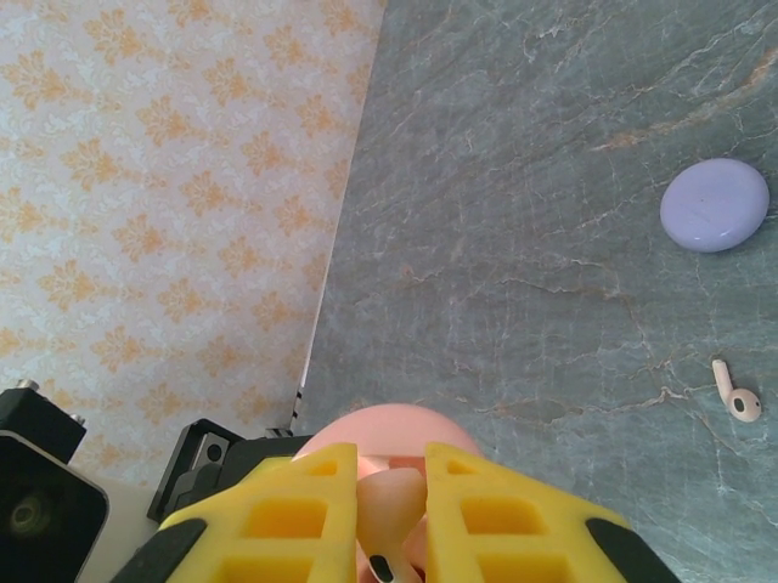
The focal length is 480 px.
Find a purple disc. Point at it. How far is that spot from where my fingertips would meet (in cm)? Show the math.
Where the fingertips would meet: pixel (395, 466), depth ≈ 9.3 cm
Purple disc: pixel (714, 203), depth ≈ 24.3 cm
Ahead = object depth - fingertip depth = 24.3 - 9.3 = 15.0 cm
Right of the fingertips ≈ 16.5 cm
Down from the fingertips ≈ -7.9 cm
Total distance = √(ahead² + right² + down²) = √(15.0² + 16.5² + (-7.9)²) = 23.7 cm
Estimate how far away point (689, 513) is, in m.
0.250
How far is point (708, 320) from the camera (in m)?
0.256
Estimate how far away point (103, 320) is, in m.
0.577
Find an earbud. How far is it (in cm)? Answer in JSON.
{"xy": [742, 401], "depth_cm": 23.0}
